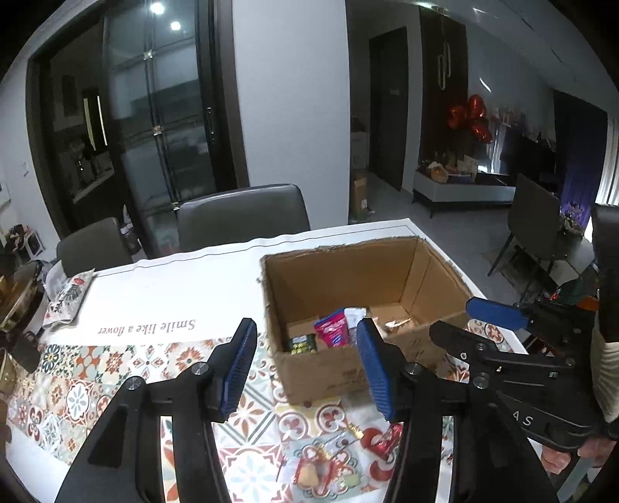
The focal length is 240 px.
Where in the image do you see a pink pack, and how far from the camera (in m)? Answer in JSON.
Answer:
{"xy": [332, 329], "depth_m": 0.338}

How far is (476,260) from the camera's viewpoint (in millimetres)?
1592

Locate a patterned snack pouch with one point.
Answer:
(68, 296)

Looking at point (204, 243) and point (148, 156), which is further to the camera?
point (148, 156)

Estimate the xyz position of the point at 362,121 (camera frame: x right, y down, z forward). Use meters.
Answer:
(0.818, -2.085, 2.995)

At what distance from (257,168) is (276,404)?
1187 millimetres

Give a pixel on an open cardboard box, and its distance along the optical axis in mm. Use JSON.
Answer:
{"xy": [340, 279], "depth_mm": 340}

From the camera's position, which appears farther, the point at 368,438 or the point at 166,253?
the point at 166,253

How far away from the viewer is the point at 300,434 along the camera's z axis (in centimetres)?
25.0

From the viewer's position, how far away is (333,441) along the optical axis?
23.2cm

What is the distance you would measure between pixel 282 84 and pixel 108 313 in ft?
3.946

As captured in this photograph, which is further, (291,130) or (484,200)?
(484,200)

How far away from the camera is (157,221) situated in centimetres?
135.4

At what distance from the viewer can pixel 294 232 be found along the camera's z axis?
0.650 meters

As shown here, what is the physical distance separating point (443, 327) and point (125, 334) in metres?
0.532

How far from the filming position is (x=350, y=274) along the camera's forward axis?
338 millimetres

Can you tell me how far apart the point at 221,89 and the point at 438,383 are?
1353 mm

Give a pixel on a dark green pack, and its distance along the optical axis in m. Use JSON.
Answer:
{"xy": [302, 343], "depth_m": 0.335}

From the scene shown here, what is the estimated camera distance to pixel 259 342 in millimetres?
369

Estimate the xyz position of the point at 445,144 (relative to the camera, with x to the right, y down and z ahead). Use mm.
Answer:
(1478, -1268, 1998)

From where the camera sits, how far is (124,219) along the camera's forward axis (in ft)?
6.139
